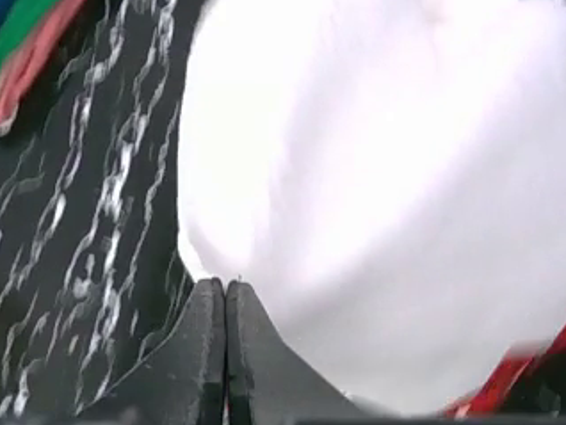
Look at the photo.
Q: Along the viewing direction, how far away is the spot at (13,244) (m)? No need to be exact.
A: Measured from the camera, the spot at (13,244) is 0.63 meters away.
Q: Along the viewing direction, how far away is the spot at (6,349) (m)? No need to be exact.
A: Measured from the camera, the spot at (6,349) is 0.60 meters away.
Q: Along the viewing direction, how far away is the spot at (2,326) (m)? No need to be exact.
A: Measured from the camera, the spot at (2,326) is 0.61 meters away.
Q: Along the viewing direction, how far away is the spot at (50,2) (m)? No need to be exact.
A: Measured from the camera, the spot at (50,2) is 0.66 meters away.
